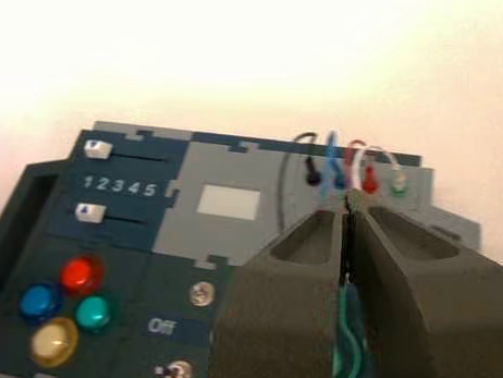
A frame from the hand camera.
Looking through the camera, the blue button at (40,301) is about 13.4 in away.
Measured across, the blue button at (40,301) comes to 1.2 in.
